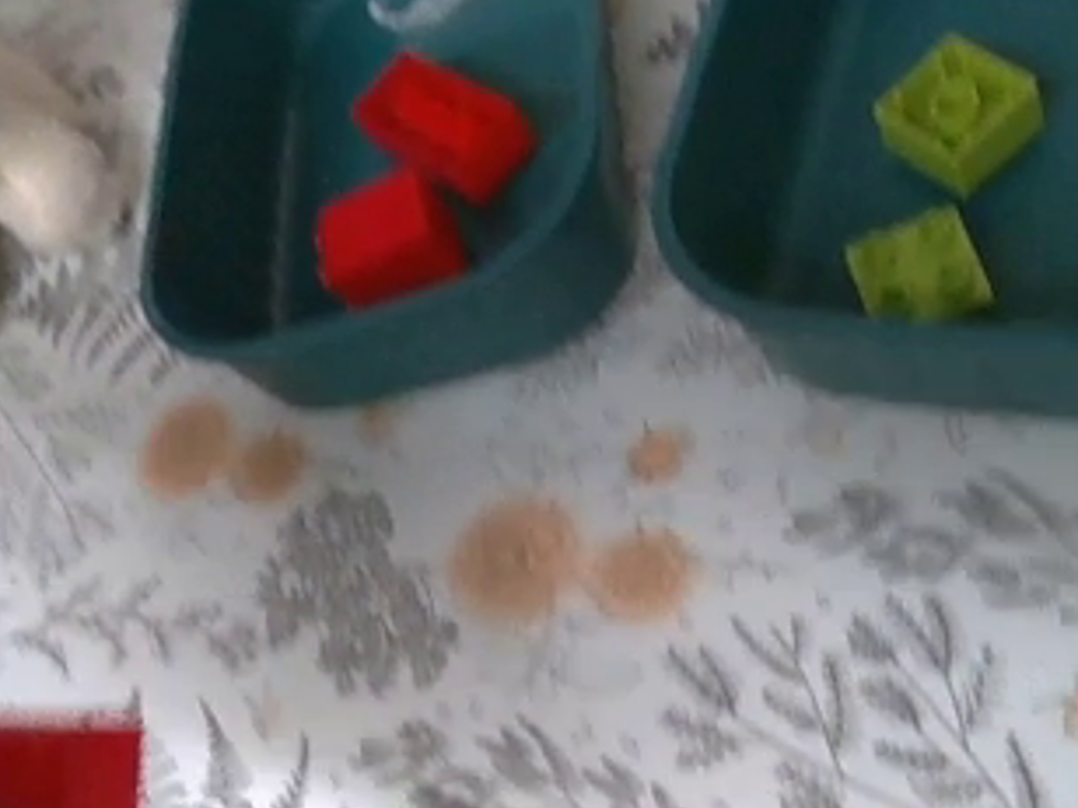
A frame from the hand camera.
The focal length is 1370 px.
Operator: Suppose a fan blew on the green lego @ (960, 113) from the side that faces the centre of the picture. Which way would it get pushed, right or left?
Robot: right
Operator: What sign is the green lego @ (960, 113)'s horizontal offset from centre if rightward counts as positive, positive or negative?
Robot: positive
